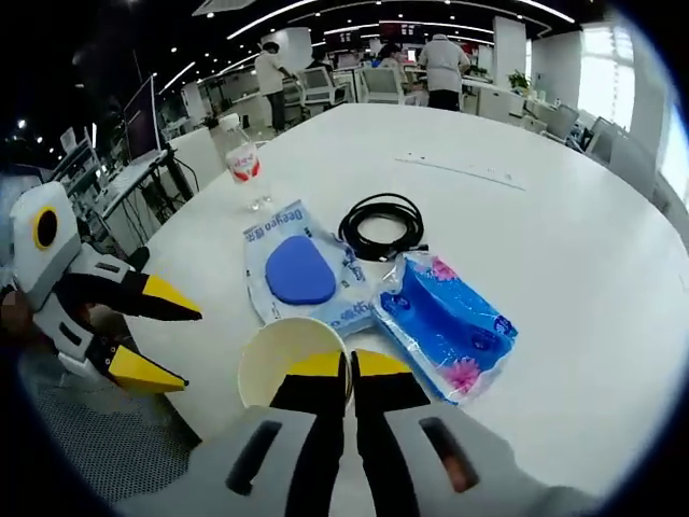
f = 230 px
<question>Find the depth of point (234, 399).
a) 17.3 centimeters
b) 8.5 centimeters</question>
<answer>a) 17.3 centimeters</answer>
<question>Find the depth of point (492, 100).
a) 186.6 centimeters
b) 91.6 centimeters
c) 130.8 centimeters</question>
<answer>a) 186.6 centimeters</answer>
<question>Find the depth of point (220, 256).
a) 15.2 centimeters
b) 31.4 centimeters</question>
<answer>b) 31.4 centimeters</answer>
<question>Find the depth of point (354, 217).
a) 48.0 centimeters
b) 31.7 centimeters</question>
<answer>b) 31.7 centimeters</answer>
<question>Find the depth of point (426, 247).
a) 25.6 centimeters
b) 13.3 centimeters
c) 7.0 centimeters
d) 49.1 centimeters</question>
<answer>a) 25.6 centimeters</answer>
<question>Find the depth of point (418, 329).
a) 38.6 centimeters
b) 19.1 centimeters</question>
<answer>b) 19.1 centimeters</answer>
